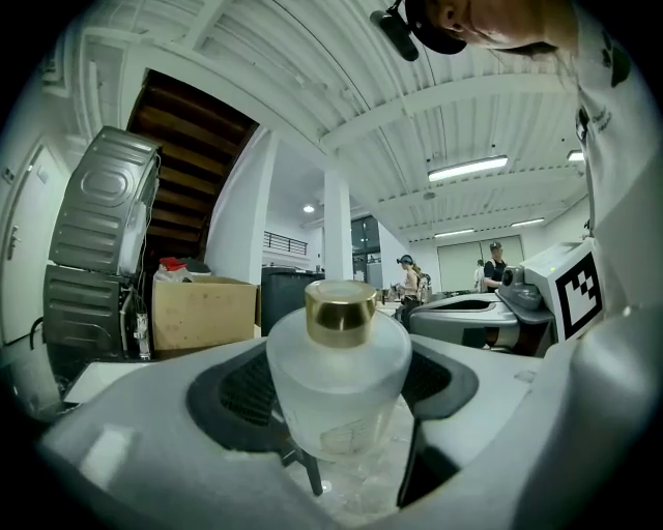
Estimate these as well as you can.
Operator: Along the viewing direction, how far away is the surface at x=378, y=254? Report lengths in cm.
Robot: Estimated at 626.9 centimetres.
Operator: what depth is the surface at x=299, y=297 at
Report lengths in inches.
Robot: About 58.2 inches from the camera.
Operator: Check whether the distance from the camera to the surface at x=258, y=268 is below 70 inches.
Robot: yes
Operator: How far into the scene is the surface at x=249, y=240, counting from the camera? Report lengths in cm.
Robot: I'd say 106.8 centimetres.
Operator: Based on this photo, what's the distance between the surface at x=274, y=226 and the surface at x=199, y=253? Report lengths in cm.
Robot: That's roughly 487.2 centimetres.
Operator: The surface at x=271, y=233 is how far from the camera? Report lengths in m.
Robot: 6.497 metres.
